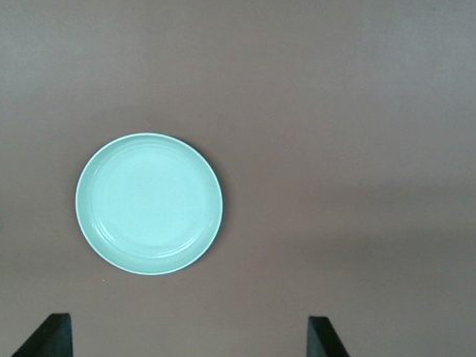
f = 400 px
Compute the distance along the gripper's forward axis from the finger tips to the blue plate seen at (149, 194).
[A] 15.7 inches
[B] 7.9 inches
A

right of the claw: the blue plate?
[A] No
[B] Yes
A

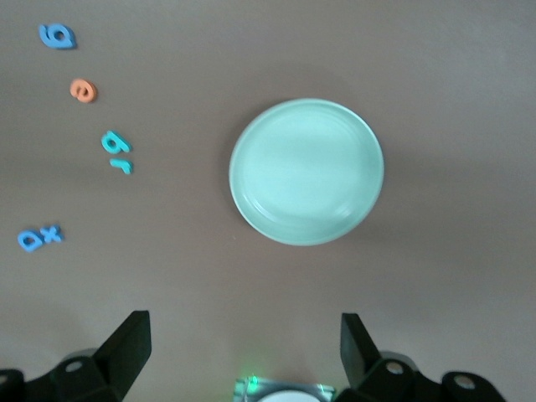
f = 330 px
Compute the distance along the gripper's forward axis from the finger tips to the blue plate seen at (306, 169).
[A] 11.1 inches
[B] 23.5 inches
A

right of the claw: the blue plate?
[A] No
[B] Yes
B

